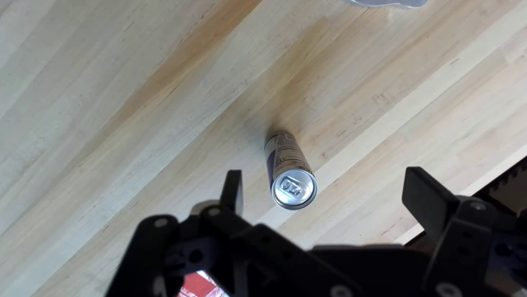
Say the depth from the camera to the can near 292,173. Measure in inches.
About 12.8 inches.
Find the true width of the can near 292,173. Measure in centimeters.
About 4.7 centimeters, judging by the image.
